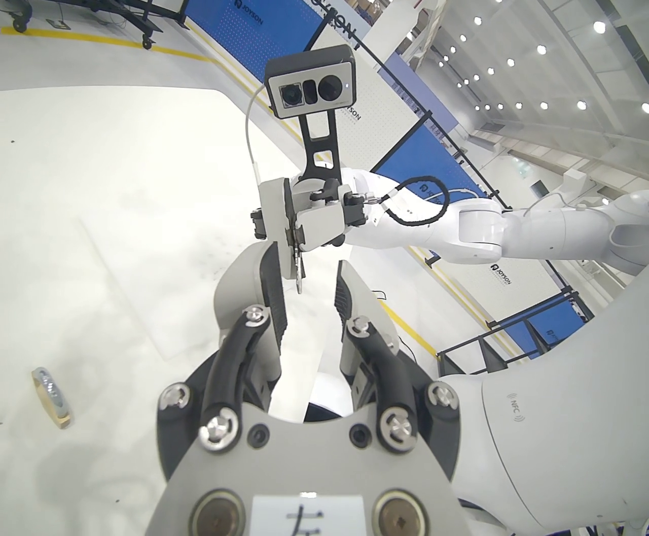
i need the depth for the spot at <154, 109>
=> About 0.45 m
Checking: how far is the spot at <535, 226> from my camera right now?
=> About 0.35 m
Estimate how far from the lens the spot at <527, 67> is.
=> About 4.08 m
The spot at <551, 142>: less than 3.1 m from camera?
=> No
